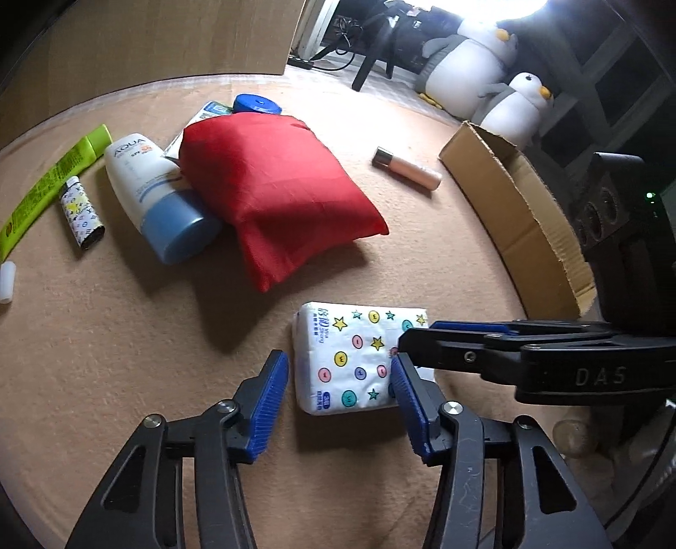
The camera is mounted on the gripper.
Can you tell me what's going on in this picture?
A robot gripper with blue-padded fingers reaches around a small patterned pack on a brown surface, with a red pouch, tubes, bottles, an open cardboard box and penguin plush toys nearby.

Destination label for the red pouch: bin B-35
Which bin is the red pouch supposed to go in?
The red pouch should go in bin B-35.

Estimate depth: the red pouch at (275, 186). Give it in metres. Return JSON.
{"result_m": 0.109}

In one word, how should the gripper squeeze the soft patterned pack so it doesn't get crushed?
Gently

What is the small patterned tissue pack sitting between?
The gripper's fingers

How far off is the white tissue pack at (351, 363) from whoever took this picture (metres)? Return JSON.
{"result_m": 0.112}

